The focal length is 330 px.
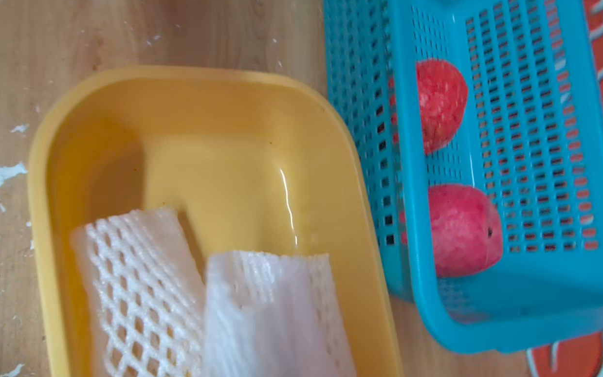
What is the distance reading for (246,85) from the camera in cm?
17.7

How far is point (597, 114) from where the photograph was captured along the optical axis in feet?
1.06

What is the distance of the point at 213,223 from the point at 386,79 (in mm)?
135

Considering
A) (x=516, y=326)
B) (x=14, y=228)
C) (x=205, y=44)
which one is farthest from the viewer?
(x=205, y=44)

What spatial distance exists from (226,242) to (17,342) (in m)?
0.12

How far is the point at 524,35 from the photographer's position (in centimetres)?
37.4

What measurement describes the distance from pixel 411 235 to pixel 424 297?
27 mm

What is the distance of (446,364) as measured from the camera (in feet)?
1.02

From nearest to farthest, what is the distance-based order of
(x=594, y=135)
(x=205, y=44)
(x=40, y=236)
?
(x=40, y=236) < (x=205, y=44) < (x=594, y=135)

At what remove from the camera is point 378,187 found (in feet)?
0.69

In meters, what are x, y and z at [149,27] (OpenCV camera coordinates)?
(-0.102, -0.100, 0.218)

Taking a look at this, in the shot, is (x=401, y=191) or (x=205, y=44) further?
(x=205, y=44)

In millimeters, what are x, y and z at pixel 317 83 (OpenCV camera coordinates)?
(12, -83, 294)

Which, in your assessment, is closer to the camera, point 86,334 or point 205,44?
point 86,334

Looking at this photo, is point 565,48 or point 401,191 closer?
point 401,191

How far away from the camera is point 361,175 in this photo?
0.673ft

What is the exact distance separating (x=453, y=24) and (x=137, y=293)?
1.475ft

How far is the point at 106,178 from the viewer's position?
18.0 centimetres

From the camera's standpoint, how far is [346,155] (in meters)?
0.21

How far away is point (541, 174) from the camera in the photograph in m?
0.35

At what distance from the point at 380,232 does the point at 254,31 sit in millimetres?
176

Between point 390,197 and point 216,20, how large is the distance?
0.17 metres

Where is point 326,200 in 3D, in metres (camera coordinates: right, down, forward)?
(0.016, 0.008, 0.226)
